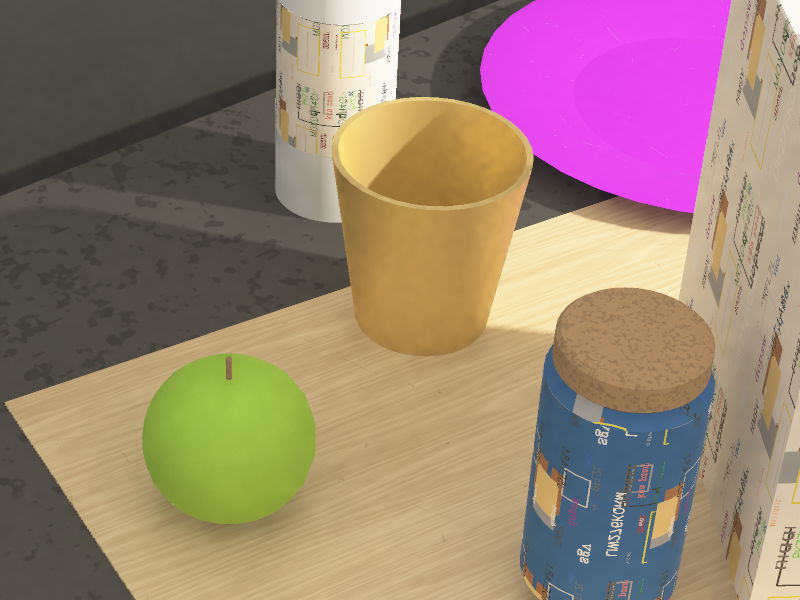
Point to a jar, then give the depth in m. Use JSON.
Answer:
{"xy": [617, 447], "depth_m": 0.692}

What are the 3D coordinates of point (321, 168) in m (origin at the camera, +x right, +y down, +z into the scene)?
(-0.039, -0.065, 0.946)

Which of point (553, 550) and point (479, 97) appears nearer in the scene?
point (553, 550)

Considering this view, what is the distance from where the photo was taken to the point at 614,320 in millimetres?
705

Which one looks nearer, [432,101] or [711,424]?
[711,424]

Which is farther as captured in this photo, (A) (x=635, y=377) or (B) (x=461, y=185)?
(B) (x=461, y=185)

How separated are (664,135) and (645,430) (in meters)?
0.38

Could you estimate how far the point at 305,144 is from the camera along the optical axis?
0.94 meters

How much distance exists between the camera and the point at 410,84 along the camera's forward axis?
107.3cm

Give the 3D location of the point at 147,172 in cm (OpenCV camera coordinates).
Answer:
(-13.2, -6.7, 99.3)

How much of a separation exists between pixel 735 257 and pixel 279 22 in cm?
26.9

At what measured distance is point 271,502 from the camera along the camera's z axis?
767 mm

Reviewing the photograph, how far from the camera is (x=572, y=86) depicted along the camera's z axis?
3.508 feet

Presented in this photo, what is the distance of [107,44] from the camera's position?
1.10 meters

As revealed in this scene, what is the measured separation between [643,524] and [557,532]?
3.5 cm

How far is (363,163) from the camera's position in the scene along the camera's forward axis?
0.88 metres

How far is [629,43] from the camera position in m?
1.11

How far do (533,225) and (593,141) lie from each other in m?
0.08
